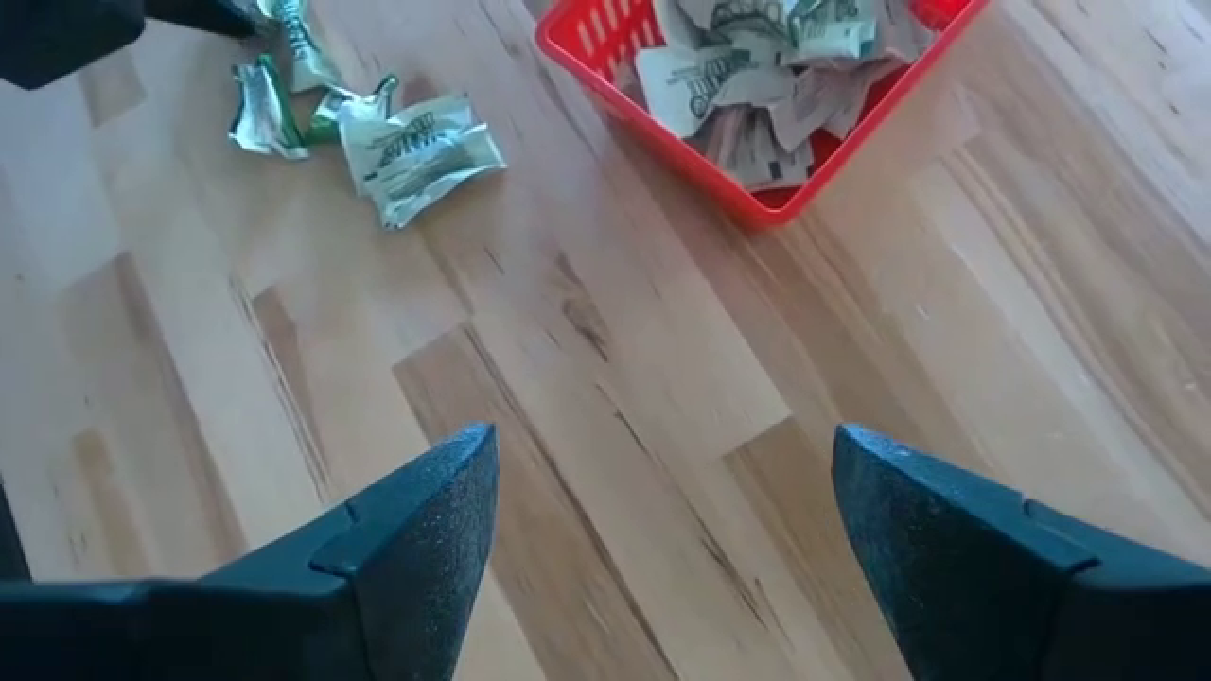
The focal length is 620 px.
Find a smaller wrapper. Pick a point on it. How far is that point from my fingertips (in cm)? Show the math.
Where the fingertips would meet: pixel (677, 447), depth ~ 10.9 cm
Smaller wrapper: pixel (262, 131), depth ~ 28.2 cm
Ahead = object depth - fingertip depth = 28.2 - 10.9 = 17.3 cm
Right of the fingertips ~ -17.5 cm
Down from the fingertips ~ -11.6 cm
Distance = sqrt(ahead**2 + right**2 + down**2) = sqrt(17.3**2 + (-17.5)**2 + (-11.6)**2) = 27.2 cm
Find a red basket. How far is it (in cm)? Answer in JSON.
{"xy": [595, 31], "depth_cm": 23.4}
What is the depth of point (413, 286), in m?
0.270
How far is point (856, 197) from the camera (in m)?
0.251
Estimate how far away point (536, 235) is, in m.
0.266
